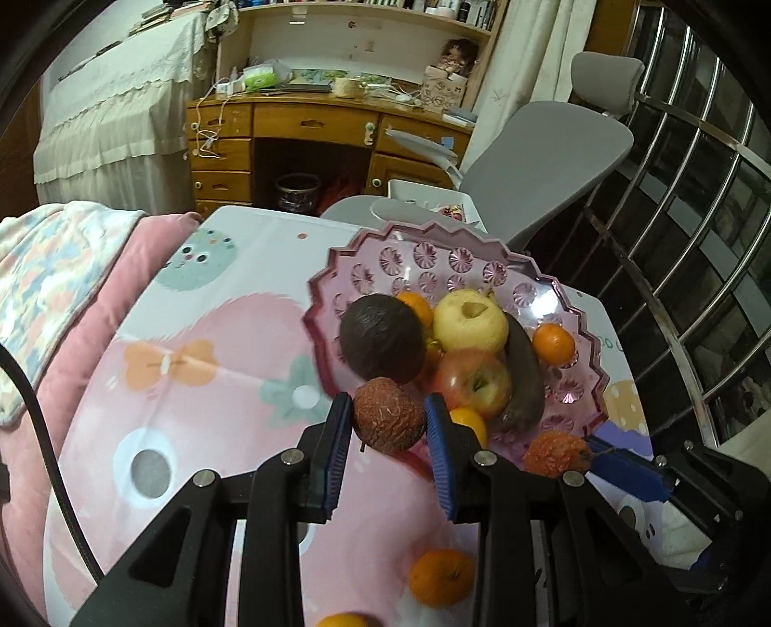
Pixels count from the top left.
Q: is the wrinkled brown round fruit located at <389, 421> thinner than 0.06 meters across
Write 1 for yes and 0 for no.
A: 1
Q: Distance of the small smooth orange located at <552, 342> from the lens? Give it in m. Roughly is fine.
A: approximately 0.24 meters
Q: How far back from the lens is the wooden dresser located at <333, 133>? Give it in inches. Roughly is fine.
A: approximately 36 inches
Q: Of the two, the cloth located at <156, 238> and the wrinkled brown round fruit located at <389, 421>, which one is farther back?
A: the cloth
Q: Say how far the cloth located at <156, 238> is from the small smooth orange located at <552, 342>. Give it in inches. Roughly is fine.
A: approximately 28 inches
